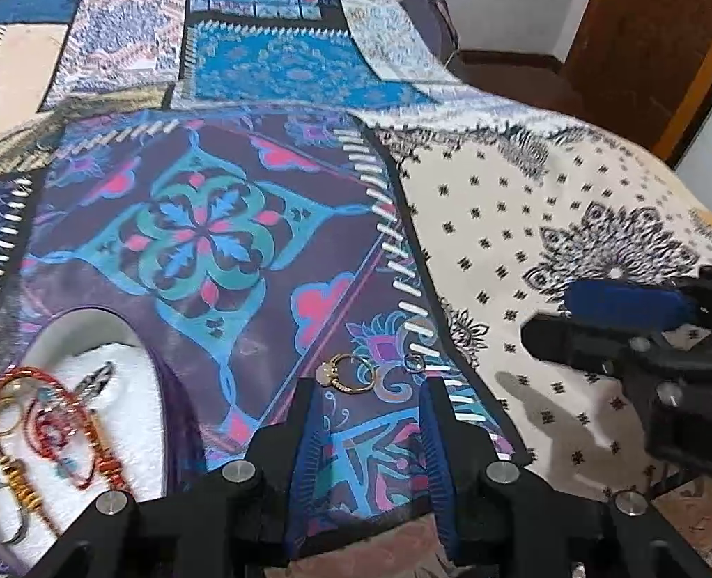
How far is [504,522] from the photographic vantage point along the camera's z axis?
0.07m

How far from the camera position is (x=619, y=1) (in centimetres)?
130.6

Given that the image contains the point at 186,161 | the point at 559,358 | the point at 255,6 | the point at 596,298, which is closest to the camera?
the point at 559,358

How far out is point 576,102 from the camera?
1702 mm

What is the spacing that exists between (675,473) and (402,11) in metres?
0.70

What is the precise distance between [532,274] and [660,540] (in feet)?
0.62

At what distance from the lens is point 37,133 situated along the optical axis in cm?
23.1

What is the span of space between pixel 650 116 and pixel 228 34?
1.72 metres

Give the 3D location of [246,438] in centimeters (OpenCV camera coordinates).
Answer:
(-4.1, 5.5, 14.9)

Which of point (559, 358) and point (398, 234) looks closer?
point (559, 358)

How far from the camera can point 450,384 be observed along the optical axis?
18.2 cm

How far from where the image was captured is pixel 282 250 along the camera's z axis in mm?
191

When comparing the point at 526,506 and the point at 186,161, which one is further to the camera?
the point at 186,161

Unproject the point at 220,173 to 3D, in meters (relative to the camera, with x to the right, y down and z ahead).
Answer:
(-0.069, -0.059, 0.205)

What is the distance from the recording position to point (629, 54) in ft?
4.52

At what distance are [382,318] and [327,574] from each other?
0.370 ft

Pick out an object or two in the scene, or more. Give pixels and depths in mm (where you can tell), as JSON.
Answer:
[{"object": "patchwork bedspread", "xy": [205, 239], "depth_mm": 185}, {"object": "heart-shaped purple jewelry box", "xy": [180, 420], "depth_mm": 123}, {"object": "gold ring", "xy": [347, 375]}, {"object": "small dark ring", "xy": [415, 363]}]

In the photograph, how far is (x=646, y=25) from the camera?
4.042ft
